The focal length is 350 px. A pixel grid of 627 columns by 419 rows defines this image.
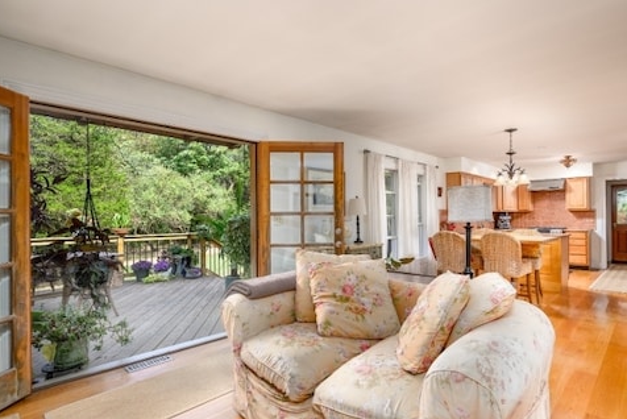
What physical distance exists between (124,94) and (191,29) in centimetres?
100

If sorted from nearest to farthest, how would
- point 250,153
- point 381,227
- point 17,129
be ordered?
point 17,129
point 250,153
point 381,227

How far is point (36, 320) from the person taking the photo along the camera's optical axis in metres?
2.78

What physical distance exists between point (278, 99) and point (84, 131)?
4.45 meters

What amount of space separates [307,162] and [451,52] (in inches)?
73.5

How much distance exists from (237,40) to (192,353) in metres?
2.53

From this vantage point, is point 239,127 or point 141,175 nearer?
point 239,127

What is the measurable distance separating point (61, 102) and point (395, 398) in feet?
9.39

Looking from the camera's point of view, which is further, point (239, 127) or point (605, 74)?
point (239, 127)

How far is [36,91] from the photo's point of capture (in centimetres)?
256

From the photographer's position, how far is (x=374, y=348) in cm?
174

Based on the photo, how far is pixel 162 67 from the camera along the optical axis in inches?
112

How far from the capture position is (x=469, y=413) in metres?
1.07

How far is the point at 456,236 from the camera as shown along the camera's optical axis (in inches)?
151

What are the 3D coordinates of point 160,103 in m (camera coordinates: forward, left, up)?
(3.09, 1.25, 0.88)

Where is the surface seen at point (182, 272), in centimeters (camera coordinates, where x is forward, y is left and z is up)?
(684, 241, -119)

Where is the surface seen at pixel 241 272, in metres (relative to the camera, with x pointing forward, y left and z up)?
(5.63, 1.09, -1.00)

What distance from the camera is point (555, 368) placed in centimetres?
241

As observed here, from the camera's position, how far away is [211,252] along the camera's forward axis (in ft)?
23.7

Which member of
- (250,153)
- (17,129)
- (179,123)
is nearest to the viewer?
(17,129)

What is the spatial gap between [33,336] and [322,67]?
2907 millimetres

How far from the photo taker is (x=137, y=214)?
751 cm

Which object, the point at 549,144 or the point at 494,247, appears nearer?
the point at 494,247
